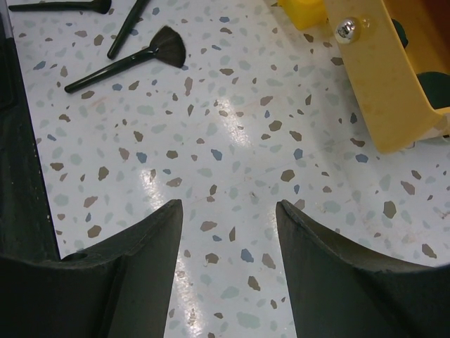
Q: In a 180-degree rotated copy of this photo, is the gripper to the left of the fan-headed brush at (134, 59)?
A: yes
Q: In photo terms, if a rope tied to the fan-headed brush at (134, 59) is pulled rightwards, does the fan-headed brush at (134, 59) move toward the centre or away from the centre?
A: toward the centre
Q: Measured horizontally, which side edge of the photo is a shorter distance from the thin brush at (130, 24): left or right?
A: left
